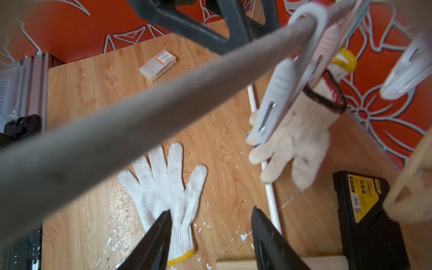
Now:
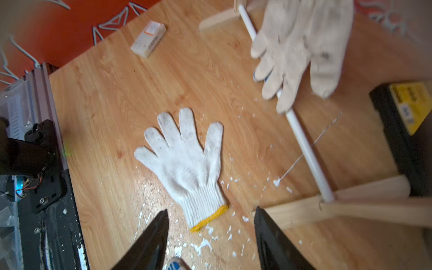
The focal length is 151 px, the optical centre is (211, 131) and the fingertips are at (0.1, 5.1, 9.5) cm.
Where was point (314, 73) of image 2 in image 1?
[296, 166]
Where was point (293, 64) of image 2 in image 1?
[281, 150]
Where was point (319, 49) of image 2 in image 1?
[301, 153]
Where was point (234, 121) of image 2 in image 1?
[218, 168]
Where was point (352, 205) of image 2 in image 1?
out of view
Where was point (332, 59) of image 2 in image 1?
[310, 165]
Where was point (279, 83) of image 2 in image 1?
[267, 156]
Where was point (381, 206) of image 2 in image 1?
out of view
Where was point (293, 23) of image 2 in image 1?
[287, 123]
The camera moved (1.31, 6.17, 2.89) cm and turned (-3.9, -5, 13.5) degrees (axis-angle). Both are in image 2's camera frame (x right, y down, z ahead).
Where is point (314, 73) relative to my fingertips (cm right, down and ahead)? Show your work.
Same point in image 1: (296, 166)
Lens distortion: small, but non-square pixels can throw off triangulation
Depth ≈ 19.3 cm
Right of the camera ≈ 13.2 cm
Down from the camera ≈ -6.9 cm
Offset = (right, down, depth) - fingertips = (13.2, -6.9, 19.3) - (0.1, 5.1, 9.5) = (13.1, -12.0, 9.8) cm
Between the fingers? no
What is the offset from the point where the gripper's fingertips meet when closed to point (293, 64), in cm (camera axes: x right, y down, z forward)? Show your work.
Same point in image 1: (281, 150)
Lens distortion: small, but non-square pixels can throw off triangulation
Depth ≈ 20.9 cm
Right of the camera ≈ 11.3 cm
Down from the camera ≈ -8.6 cm
Offset = (right, down, depth) - fingertips = (11.3, -8.6, 20.9) - (0.1, 5.1, 9.5) = (11.2, -13.7, 11.4) cm
Between the fingers? no
